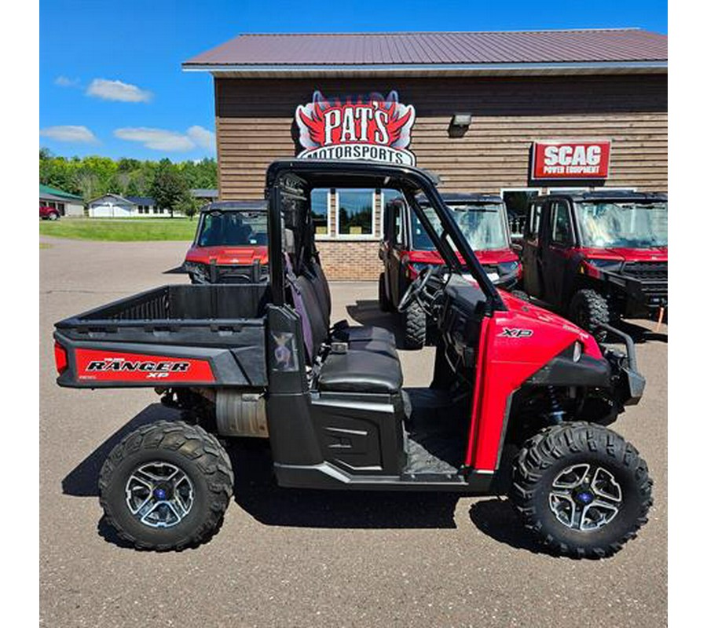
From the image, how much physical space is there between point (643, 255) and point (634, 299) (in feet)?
2.80

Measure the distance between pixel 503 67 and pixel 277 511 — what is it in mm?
11844

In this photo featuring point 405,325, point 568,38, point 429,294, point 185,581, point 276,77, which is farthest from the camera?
point 568,38

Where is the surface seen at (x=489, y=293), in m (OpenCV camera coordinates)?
(0.69, -0.11, 2.68)

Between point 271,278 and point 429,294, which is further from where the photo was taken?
point 429,294

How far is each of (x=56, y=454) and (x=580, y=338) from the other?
3713mm

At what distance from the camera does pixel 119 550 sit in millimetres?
2824

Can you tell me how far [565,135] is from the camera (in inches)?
501

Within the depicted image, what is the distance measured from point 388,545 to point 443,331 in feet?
4.52

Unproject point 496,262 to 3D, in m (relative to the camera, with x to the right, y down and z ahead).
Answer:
(2.08, -0.74, 7.59)

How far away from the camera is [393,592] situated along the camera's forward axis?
2523 mm

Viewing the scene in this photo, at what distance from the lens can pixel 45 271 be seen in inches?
628

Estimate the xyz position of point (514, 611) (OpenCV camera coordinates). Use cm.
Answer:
(74, 136, 241)

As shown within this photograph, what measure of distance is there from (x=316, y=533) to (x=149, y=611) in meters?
0.93

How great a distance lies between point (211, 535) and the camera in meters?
2.89

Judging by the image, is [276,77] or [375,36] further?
[375,36]

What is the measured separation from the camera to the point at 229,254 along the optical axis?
8.59m

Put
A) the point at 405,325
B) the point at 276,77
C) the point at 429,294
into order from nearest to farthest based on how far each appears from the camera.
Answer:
the point at 429,294
the point at 405,325
the point at 276,77

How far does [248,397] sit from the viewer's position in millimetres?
2822

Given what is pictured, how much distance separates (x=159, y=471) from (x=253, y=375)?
0.74 m

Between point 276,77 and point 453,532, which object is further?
point 276,77

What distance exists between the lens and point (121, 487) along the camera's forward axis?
2758 mm

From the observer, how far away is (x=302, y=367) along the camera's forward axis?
272 centimetres
